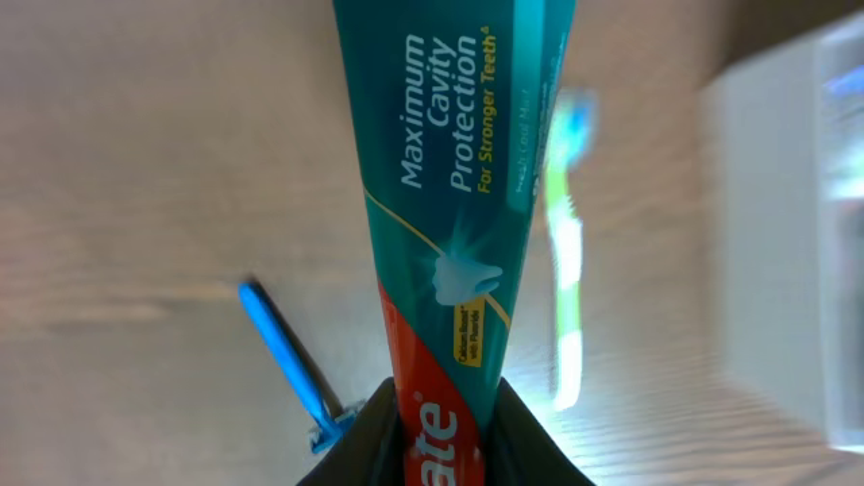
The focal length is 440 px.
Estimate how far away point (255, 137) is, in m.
0.282
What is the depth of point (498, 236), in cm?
6.0
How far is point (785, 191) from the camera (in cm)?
21.3
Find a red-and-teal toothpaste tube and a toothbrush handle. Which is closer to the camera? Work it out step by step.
Red-and-teal toothpaste tube: pixel (451, 222), depth: about 5.9 cm
Toothbrush handle: pixel (262, 316), depth: about 27.8 cm
Comparison: 5.9 < 27.8
Answer: red-and-teal toothpaste tube
